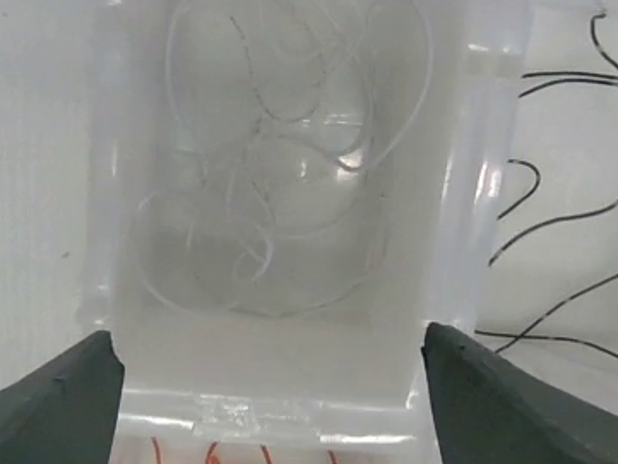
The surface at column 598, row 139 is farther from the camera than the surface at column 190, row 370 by 70 millimeters.
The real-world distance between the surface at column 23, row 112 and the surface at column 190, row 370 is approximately 134 millimeters.
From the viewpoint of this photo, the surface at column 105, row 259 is 212 millimeters away.
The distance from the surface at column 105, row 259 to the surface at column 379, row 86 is 136 millimeters.
